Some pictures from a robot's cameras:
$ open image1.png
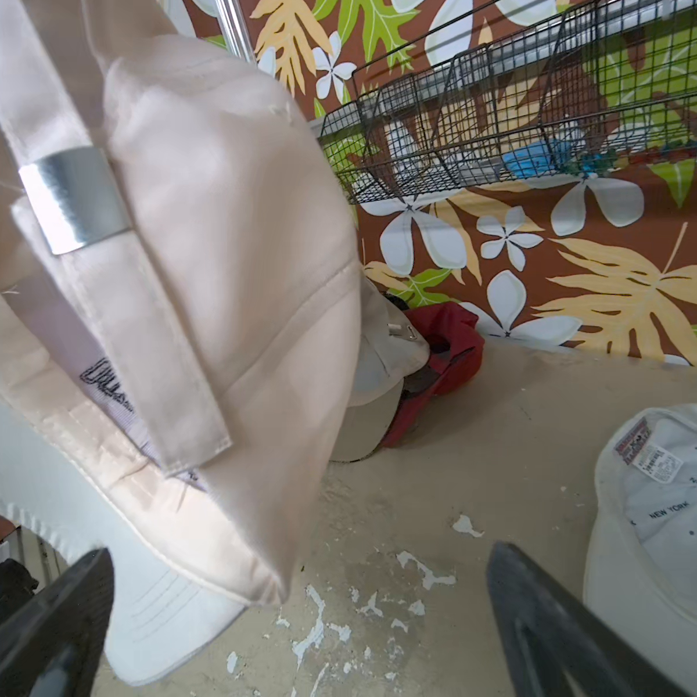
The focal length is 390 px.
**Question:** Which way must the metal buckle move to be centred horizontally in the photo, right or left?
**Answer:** Right.

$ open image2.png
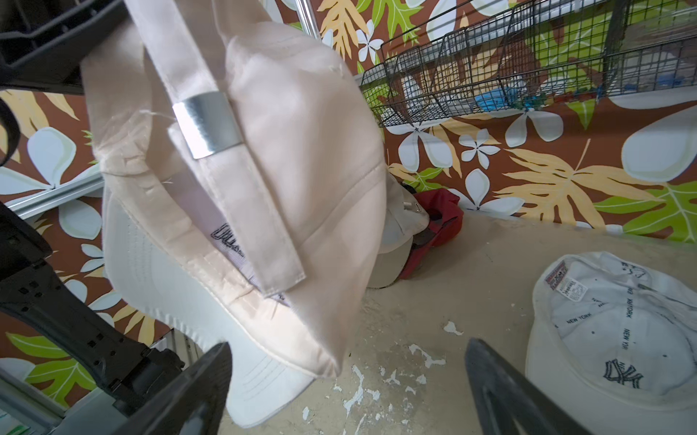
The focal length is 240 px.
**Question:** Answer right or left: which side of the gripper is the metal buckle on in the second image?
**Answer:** Left.

